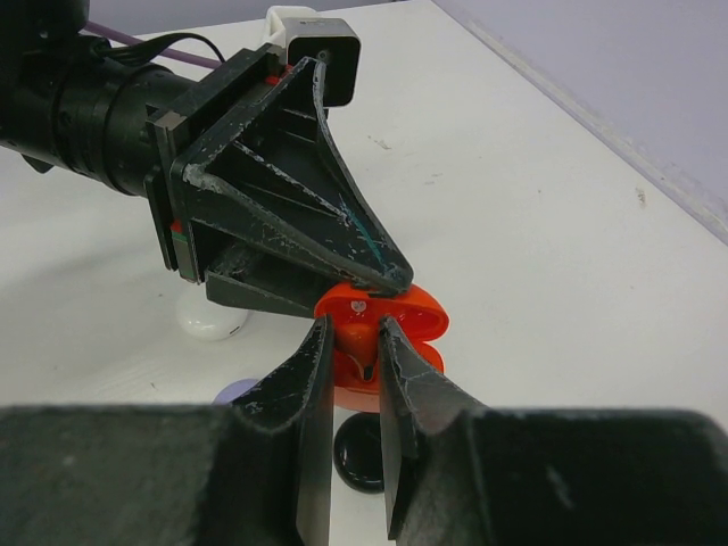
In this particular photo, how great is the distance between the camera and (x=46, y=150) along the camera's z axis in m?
0.19

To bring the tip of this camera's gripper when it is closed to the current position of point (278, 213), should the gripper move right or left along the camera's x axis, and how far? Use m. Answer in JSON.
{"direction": "left", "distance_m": 0.028}

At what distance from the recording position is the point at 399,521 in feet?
0.25

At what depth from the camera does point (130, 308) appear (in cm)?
31.4

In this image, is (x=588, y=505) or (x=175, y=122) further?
(x=175, y=122)

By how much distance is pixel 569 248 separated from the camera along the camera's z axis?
424 mm

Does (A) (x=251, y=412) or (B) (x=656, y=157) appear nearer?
(A) (x=251, y=412)

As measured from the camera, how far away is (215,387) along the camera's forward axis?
29.3 cm

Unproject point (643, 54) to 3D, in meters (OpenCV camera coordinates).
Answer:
(0.299, -0.236, 0.471)

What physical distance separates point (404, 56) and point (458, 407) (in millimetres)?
588

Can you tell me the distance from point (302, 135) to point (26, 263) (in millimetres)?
262

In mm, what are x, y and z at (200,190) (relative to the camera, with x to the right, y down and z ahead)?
(-53, -27, 143)

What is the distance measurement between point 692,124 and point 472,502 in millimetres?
565

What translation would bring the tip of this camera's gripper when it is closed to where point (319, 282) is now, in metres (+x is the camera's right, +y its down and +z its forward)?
(-0.016, -0.014, 0.026)

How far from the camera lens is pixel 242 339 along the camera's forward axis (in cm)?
31.5

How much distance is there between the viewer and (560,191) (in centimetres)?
47.1

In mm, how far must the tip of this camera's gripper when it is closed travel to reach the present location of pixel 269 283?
44

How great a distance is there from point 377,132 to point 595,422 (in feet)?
1.54

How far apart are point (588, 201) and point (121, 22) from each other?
0.58 metres

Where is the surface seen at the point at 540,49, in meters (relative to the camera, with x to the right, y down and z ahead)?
(0.228, -0.290, 0.566)

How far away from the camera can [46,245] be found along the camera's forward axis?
0.33m

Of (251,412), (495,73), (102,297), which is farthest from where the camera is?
(495,73)

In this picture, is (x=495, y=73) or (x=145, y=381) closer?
(x=145, y=381)

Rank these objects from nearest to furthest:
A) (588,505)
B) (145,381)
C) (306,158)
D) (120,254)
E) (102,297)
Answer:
(588,505)
(306,158)
(145,381)
(102,297)
(120,254)

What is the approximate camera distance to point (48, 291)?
310mm

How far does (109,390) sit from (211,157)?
20.8cm

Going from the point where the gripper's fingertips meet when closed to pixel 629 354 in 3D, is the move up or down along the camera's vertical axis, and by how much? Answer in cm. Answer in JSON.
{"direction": "down", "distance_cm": 4.9}
